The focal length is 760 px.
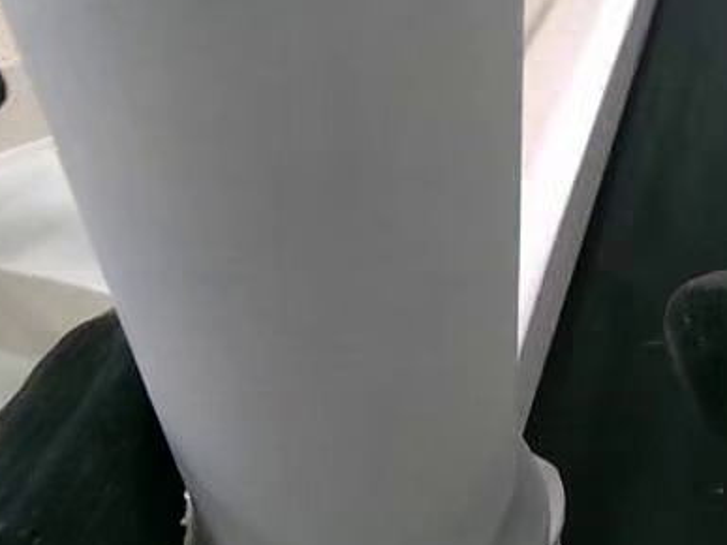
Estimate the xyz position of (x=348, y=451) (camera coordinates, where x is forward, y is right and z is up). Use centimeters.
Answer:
(6.2, -0.1, -1.4)

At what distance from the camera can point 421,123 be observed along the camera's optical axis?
54mm

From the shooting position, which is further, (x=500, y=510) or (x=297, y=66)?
(x=500, y=510)

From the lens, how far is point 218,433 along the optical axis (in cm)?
6.3

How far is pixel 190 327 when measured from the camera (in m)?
0.058

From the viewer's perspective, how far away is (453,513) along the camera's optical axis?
0.070m

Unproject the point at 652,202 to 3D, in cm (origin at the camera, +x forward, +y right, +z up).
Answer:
(26.7, 10.4, 2.5)

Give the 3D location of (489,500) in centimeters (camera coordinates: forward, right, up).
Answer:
(7.3, 1.2, -2.2)

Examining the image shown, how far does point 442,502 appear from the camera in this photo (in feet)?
0.223

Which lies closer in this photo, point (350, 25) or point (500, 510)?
point (350, 25)

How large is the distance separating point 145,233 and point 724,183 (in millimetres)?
265

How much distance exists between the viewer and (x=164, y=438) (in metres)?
0.072

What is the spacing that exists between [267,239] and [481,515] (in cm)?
3.7

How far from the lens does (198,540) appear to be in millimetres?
75

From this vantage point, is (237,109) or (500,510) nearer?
(237,109)

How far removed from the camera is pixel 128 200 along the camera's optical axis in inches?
2.22

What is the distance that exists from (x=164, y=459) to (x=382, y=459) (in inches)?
0.84

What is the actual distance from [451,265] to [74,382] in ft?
0.115

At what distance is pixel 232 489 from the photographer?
0.067 m

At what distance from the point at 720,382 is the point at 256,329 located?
0.058m
